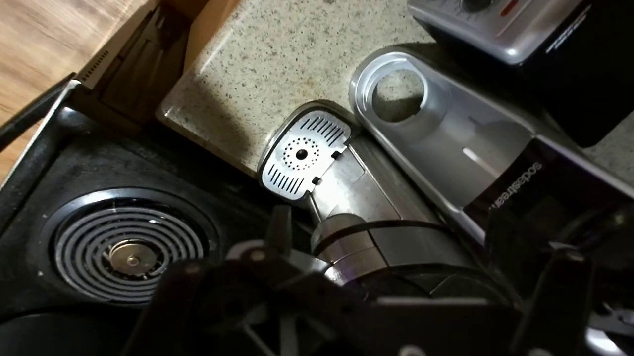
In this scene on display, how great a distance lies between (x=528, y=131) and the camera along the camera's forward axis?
1.100 ft

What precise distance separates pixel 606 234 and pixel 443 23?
273mm

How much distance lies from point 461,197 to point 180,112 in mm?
368

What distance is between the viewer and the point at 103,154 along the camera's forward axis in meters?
0.435

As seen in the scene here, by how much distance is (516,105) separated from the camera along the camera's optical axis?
0.376 metres

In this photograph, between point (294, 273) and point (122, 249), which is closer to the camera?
point (294, 273)

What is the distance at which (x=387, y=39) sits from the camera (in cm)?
51.9

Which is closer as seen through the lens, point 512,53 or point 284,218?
point 284,218

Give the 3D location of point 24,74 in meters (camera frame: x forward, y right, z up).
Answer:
(1.168, -0.948, 0.335)

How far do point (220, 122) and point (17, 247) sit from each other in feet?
0.996

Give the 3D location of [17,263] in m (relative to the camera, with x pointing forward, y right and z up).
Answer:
(0.484, -0.402, -0.114)

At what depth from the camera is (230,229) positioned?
0.548m

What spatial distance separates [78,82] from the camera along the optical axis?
43.6 centimetres

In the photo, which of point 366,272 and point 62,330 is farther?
point 62,330

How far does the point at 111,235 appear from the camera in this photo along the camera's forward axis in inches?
19.33

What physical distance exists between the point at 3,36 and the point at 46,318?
1.012m

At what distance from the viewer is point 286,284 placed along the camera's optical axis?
0.306ft

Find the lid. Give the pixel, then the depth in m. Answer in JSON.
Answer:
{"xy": [440, 285], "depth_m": 0.315}
